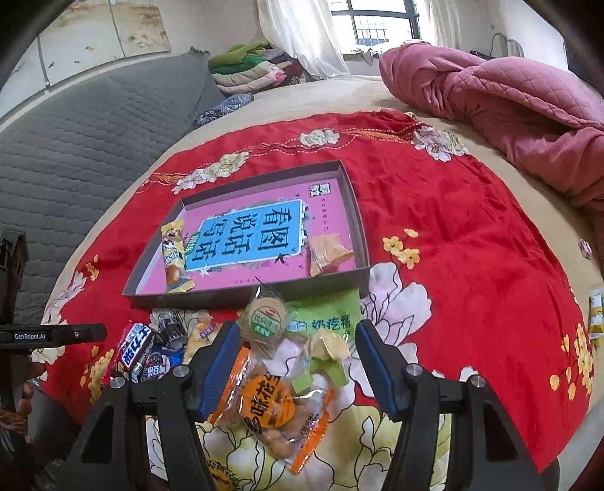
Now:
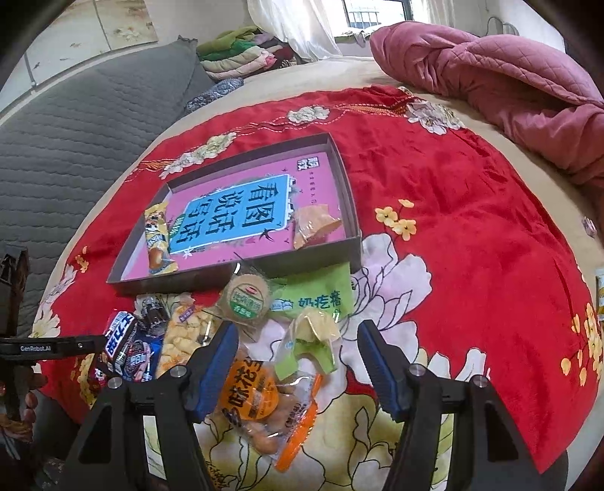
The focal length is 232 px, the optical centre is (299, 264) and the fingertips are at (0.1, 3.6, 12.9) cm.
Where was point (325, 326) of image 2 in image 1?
[337, 346]
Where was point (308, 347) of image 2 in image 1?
[322, 364]
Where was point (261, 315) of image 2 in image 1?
[279, 335]
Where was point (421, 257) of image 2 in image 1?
[423, 284]
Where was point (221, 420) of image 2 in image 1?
[239, 428]
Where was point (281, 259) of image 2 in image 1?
[298, 284]
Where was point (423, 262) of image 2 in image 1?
[424, 289]
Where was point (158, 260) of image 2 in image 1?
[175, 277]
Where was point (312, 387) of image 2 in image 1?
[324, 399]
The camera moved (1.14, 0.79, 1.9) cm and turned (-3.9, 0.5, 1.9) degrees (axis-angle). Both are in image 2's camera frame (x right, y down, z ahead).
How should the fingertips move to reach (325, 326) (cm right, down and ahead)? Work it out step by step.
Match in image 1: (337, 346)
Lens distortion: too large to triangulate
Estimated depth ≈ 14.2 cm
Right of the camera ≈ 1.7 cm
Down from the camera ≈ 3.9 cm
Offset = (right, down, depth) - fingertips = (1.7, 3.9, 14.2) - (0.1, 3.6, 12.9) = (1.6, 0.3, 1.3) cm
Between the fingers? maybe
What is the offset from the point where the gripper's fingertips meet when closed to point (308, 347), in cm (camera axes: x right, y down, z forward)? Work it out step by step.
Match in image 1: (322, 364)
Lens distortion: too large to triangulate
Estimated depth ≈ 14.1 cm
Right of the camera ≈ 0.6 cm
Down from the camera ≈ 5.3 cm
Offset = (right, down, depth) - fingertips = (0.6, 5.3, 14.1) - (0.1, 3.6, 12.9) = (0.5, 1.7, 1.2) cm
Between the fingers? no
